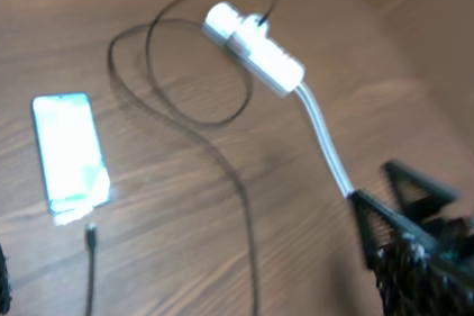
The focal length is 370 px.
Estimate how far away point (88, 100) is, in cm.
51.6
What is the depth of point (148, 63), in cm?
59.0
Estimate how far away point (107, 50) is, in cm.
57.2
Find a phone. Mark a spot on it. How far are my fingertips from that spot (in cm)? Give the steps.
Where the fingertips would meet: pixel (179, 261), depth ~ 9.5 cm
Phone: pixel (75, 175), depth ~ 46.7 cm
Forward = object depth - fingertip depth = 46.7 - 9.5 = 37.2 cm
Right of the fingertips ~ -13.6 cm
Down from the fingertips ~ 2.2 cm
Total distance = sqrt(forward**2 + right**2 + down**2) = sqrt(37.2**2 + (-13.6)**2 + 2.2**2) = 39.7 cm
